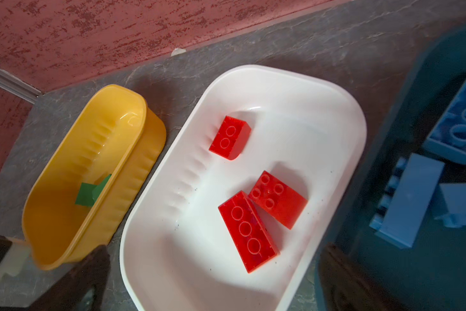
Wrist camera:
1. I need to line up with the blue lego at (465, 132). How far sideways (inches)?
I'd say 8in to the right.
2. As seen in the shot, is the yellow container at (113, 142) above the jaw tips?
Yes.
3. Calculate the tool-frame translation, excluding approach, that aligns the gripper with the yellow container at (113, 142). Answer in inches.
Go 7in to the left and 4in down.
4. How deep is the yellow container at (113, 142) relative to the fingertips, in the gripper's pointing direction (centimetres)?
Around 29cm forward.
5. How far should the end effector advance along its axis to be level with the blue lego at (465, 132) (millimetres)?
88mm in the pointing direction.
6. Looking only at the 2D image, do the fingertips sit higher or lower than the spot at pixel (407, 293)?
The fingertips are higher in the 2D image.
